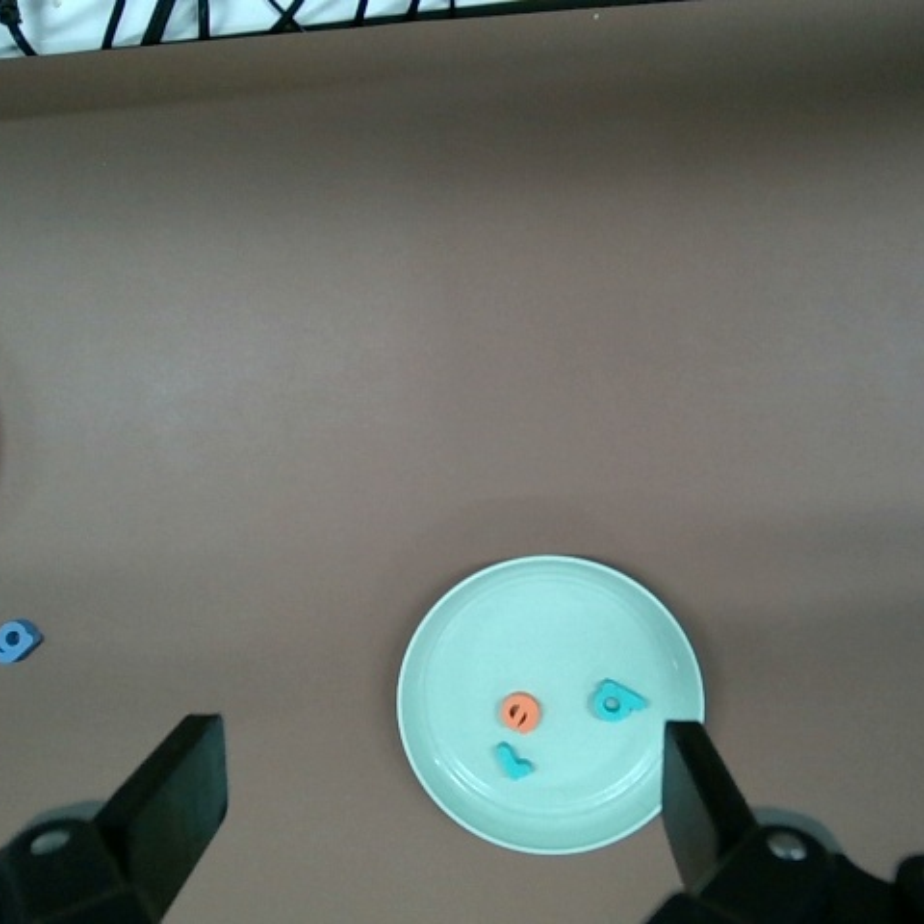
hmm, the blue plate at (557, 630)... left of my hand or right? right
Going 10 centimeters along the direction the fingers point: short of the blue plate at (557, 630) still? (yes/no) yes
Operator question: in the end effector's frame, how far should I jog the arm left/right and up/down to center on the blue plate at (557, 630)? right by 5.2 centimeters / down by 8.9 centimeters
